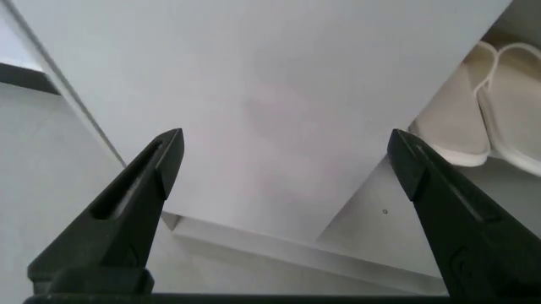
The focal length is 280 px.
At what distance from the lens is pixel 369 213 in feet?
1.465

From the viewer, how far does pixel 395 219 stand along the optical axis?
44.3cm

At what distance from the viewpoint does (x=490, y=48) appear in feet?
0.892

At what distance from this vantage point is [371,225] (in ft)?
1.451

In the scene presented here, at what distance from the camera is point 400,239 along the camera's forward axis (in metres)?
0.439

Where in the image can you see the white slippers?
[482,110]

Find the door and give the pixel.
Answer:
[279, 93]
